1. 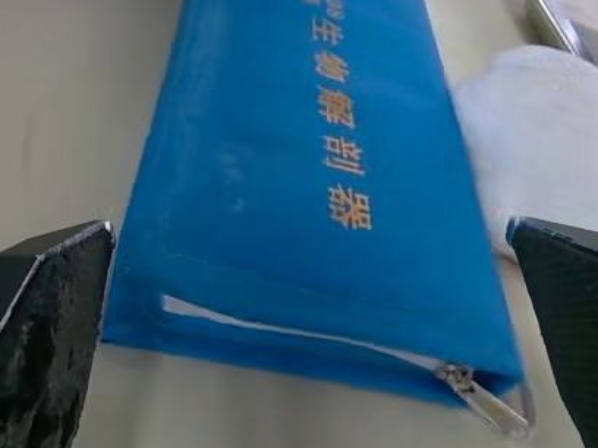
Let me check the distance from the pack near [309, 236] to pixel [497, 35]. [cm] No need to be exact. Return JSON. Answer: {"result_cm": 19}
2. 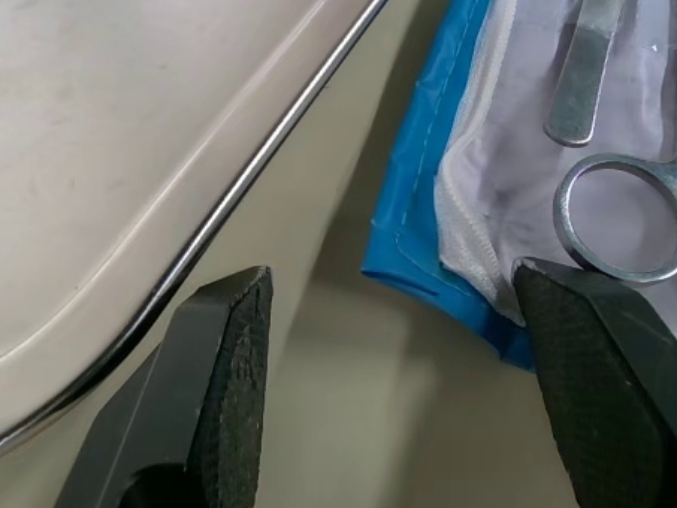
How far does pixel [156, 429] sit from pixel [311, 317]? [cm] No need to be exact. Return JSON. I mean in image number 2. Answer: {"result_cm": 5}
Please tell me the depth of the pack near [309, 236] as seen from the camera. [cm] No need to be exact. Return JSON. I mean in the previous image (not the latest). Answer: {"result_cm": 12}
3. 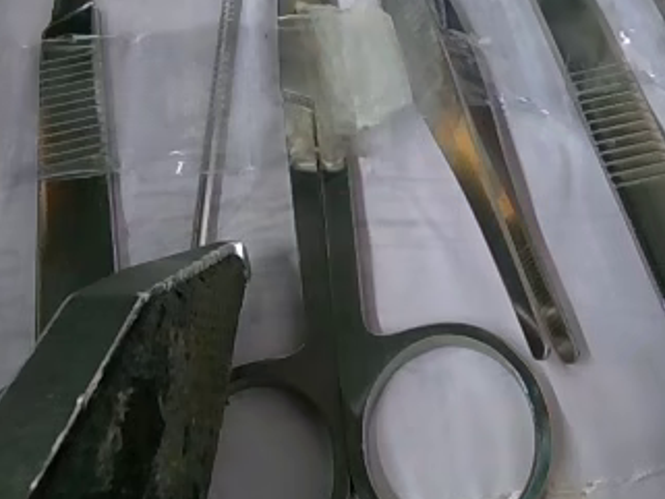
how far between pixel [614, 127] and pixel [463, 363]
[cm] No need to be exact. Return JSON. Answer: {"result_cm": 4}
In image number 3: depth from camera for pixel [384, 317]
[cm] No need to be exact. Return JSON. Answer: {"result_cm": 11}
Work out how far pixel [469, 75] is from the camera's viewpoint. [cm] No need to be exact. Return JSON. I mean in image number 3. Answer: {"result_cm": 12}
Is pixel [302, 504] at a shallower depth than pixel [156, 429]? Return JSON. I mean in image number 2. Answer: {"result": false}
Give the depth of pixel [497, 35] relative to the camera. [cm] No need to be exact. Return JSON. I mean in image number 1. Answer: {"result_cm": 26}
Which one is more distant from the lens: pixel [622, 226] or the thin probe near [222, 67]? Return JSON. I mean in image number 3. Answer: {"result": "thin probe near [222, 67]"}
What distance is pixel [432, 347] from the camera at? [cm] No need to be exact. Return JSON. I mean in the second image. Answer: {"result_cm": 11}
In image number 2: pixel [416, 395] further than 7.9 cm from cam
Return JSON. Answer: {"result": true}
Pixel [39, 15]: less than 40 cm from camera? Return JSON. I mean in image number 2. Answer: {"result": true}
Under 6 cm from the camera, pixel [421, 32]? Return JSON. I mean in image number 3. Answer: {"result": false}
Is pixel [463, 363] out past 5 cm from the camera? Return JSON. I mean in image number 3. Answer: {"result": true}
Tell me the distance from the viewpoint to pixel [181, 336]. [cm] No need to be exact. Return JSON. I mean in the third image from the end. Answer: {"result_cm": 11}
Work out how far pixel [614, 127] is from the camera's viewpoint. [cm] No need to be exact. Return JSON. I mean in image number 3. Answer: {"result_cm": 11}
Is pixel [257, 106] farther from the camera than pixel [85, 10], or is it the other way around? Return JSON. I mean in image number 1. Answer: {"result": "pixel [85, 10]"}
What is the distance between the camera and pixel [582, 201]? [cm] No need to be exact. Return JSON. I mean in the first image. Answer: {"result_cm": 16}
